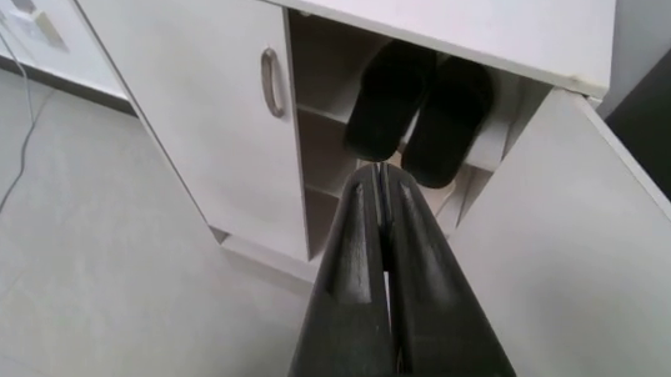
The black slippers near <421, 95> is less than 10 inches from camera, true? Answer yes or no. no
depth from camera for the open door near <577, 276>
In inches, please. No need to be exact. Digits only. 16
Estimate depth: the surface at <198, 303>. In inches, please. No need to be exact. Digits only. 45
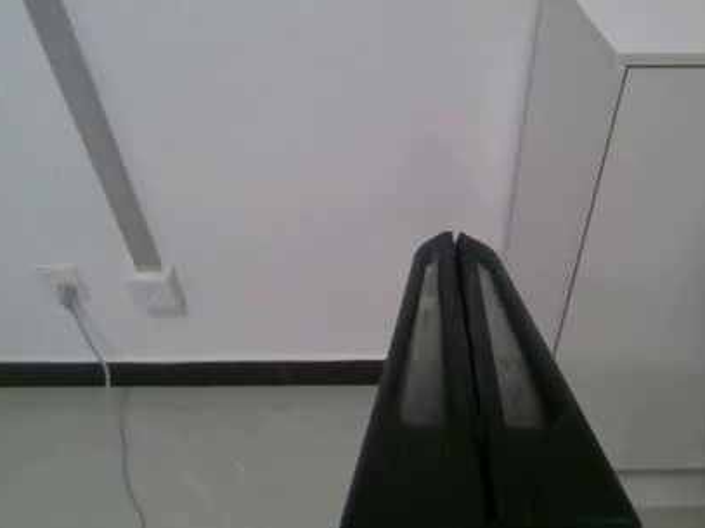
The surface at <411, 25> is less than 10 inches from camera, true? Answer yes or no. no
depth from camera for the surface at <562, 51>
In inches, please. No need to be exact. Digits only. 25
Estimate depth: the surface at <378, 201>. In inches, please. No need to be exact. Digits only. 38
